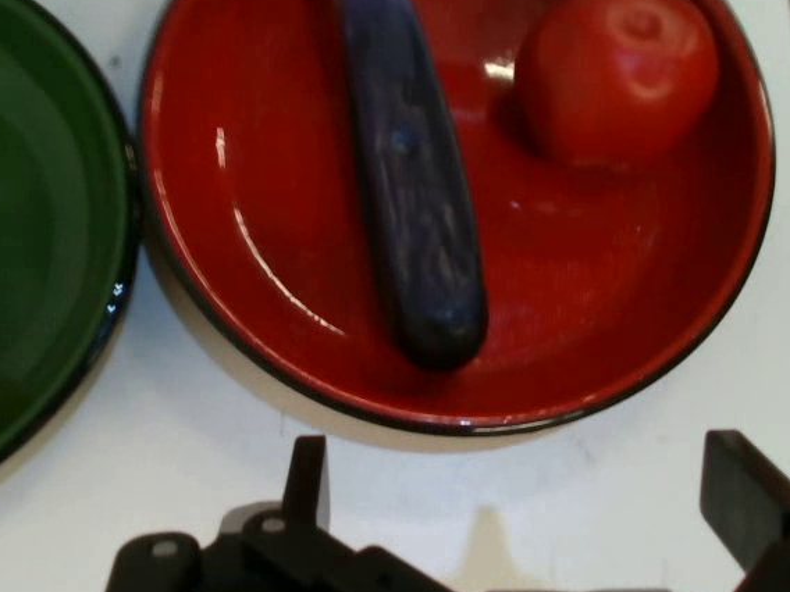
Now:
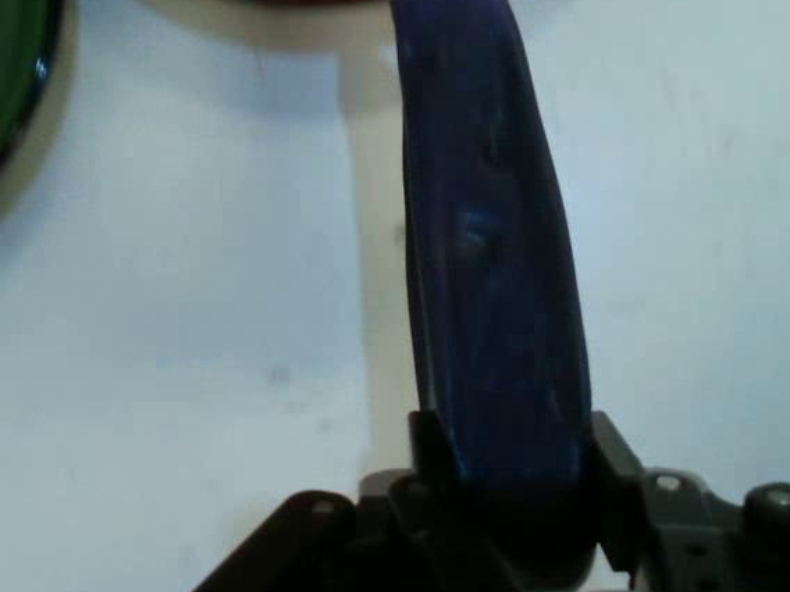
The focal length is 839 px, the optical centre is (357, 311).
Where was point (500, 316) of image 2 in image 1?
out of view
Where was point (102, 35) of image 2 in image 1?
[139, 352]
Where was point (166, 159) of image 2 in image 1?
[157, 494]
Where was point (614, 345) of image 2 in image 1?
out of view
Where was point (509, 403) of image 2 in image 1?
out of view
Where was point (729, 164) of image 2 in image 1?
out of view
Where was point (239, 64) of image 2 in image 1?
[261, 422]
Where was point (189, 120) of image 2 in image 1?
[194, 461]
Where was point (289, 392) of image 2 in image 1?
out of view
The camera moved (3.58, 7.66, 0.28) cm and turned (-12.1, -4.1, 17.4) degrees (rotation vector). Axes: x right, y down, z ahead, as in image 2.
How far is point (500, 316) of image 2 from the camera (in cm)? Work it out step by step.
Same point in image 1: out of view, so can't triangulate
Estimated depth ≈ 15.5 cm
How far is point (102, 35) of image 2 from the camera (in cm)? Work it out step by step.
Same point in image 1: (139, 352)
Lens distortion: small
With the camera's turn undone = (139, 352) rotated by (12.1, 4.1, -17.4) degrees = (196, 231)
Disparity in y = 231 - 35 = 196 px
Pixels from centre = 231 - 311 = -80 px
Depth = (focal length * move down - pixels from centre * move ahead) / disparity = (839 * 7.66 - (-80) * 0.28) / 196 = (6426.74 - (-22.4)) / 196 = 6449.14 / 196 = 32.9 cm
